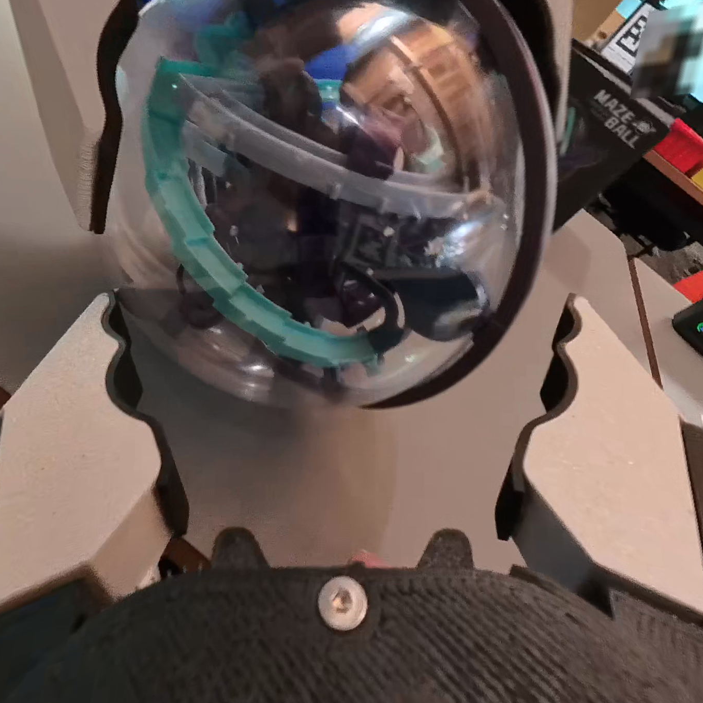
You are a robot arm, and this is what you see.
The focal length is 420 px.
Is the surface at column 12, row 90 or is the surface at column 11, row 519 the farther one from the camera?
the surface at column 12, row 90
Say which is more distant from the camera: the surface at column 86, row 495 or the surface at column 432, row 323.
the surface at column 432, row 323
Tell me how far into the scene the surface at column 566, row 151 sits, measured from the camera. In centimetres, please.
42.2 cm
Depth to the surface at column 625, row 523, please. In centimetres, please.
6.6 cm
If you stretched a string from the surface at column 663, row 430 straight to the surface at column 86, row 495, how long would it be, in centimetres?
10.0 cm
